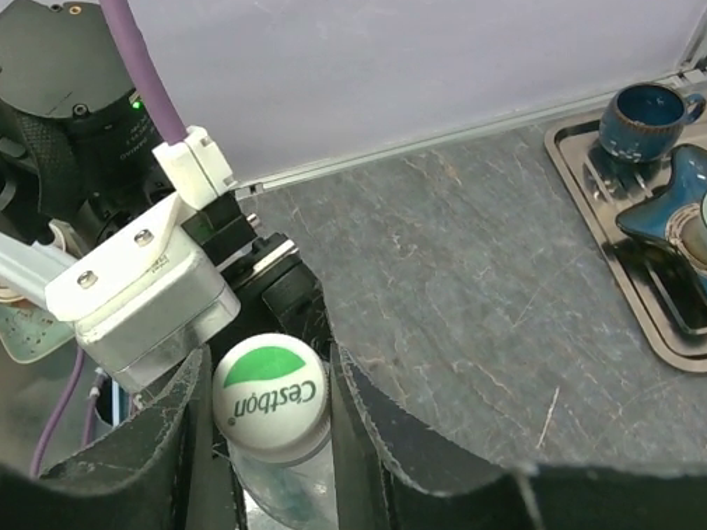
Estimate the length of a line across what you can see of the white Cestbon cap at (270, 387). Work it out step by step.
True size ≈ 3.2 cm
Edges: (270, 334), (270, 461)
Size in pixels = 461 − 334 = 127 px
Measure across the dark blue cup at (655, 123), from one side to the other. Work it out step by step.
True size ≈ 8.5 cm
Edges: (619, 91), (675, 142)
Size in pixels = √((675 − 619)² + (142 − 91)²) = 76 px
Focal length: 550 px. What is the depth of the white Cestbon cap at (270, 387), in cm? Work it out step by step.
Distance from the camera = focal length × true size ÷ size in pixels = 550 × 3.2 ÷ 127 = 13.9 cm
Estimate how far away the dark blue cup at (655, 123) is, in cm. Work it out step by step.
Distance from the camera = focal length × true size ÷ size in pixels = 550 × 8.5 ÷ 76 = 61.5 cm
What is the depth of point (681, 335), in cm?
54.4
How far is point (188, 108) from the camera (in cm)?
69.9
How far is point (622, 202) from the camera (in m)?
0.636
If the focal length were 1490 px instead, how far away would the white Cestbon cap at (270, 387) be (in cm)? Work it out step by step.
Distance from the camera = focal length × true size ÷ size in pixels = 1490 × 3.2 ÷ 127 = 37.5 cm
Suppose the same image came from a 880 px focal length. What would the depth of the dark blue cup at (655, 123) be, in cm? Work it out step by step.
Distance from the camera = focal length × true size ÷ size in pixels = 880 × 8.5 ÷ 76 = 98.4 cm
